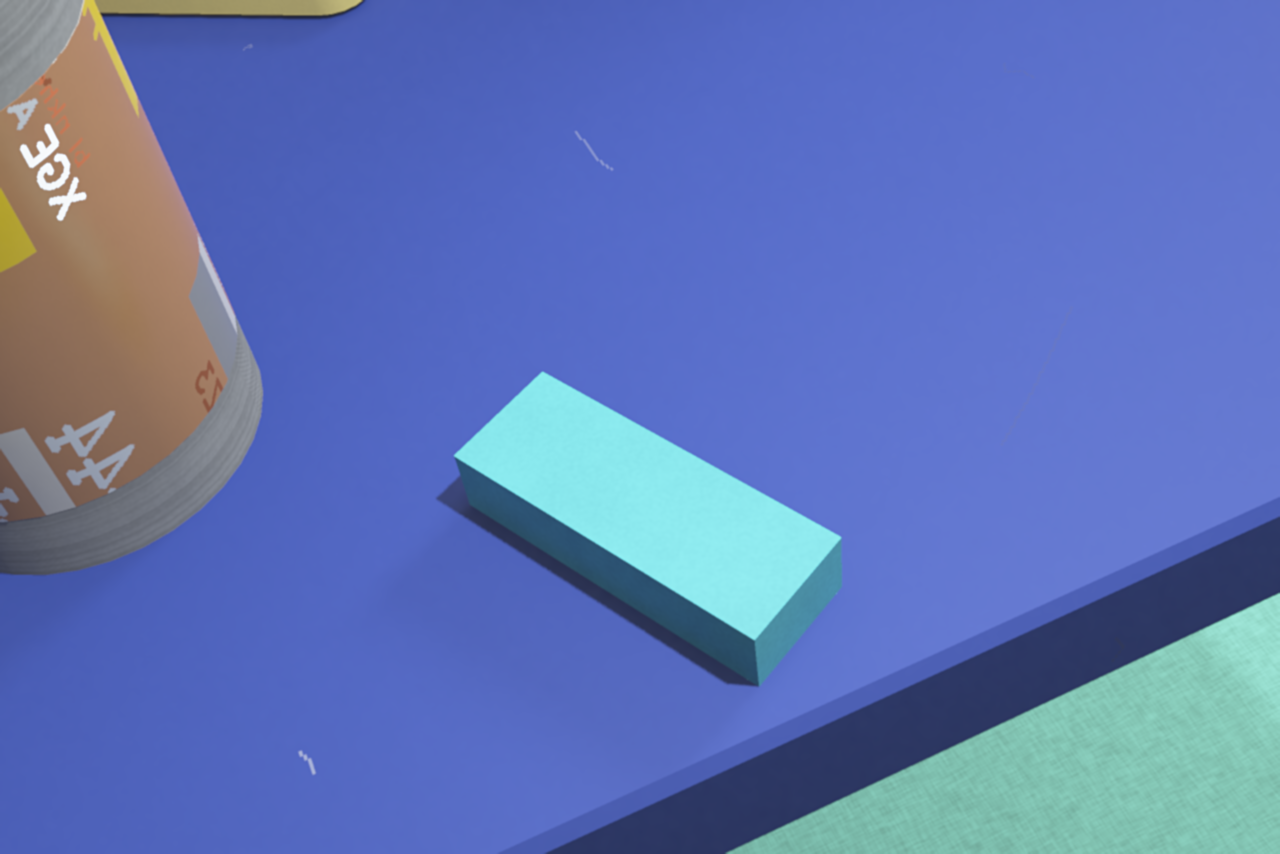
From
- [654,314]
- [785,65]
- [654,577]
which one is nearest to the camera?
[654,577]

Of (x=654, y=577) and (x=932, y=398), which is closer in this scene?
(x=654, y=577)

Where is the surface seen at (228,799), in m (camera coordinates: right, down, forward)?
(-0.060, 0.054, 0.219)

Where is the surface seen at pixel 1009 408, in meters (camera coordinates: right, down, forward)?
(0.061, -0.003, 0.249)

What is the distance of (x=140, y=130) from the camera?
22.3cm

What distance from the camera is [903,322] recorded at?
264mm

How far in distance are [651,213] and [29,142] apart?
0.404 ft

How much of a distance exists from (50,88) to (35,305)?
0.031 meters

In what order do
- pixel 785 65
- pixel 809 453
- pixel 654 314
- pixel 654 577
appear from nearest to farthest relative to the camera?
pixel 654 577 → pixel 809 453 → pixel 654 314 → pixel 785 65

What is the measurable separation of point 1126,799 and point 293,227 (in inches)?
37.30

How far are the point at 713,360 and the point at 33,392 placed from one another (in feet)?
0.362

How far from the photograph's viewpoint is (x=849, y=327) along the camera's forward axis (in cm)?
26.5

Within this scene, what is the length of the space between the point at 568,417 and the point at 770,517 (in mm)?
38

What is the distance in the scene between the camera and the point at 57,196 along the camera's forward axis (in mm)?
205

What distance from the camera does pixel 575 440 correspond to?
238 mm

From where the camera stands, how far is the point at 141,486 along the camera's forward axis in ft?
0.795

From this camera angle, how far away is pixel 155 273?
0.747ft

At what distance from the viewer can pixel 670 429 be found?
254mm

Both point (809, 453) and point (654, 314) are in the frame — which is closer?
point (809, 453)

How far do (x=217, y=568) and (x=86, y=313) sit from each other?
0.050 m

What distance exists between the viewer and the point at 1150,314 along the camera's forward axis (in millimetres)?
259

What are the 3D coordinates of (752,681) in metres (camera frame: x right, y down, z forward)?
(0.016, 0.037, 0.221)
